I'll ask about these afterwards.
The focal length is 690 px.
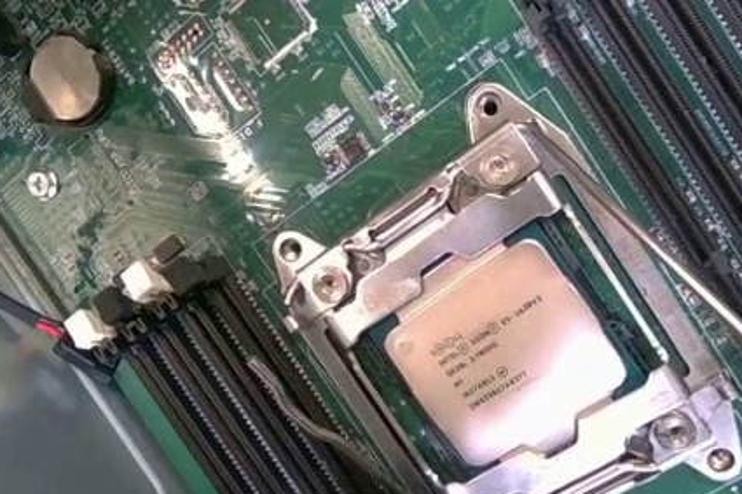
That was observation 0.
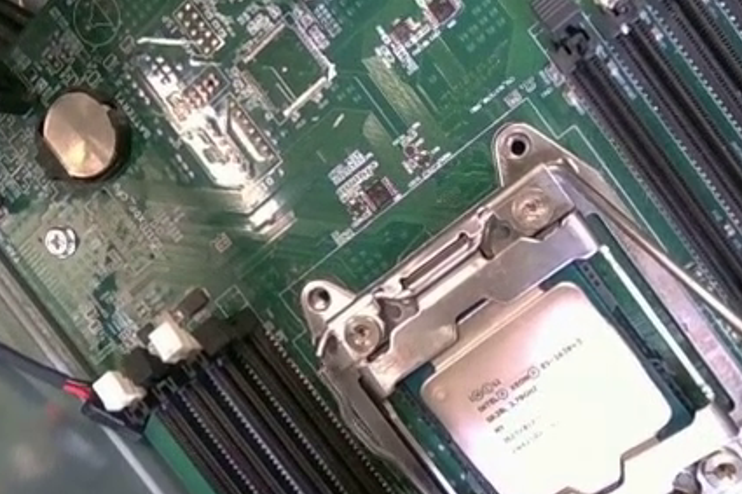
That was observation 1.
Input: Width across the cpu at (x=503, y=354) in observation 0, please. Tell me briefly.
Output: Somewhere near 1.7 inches.
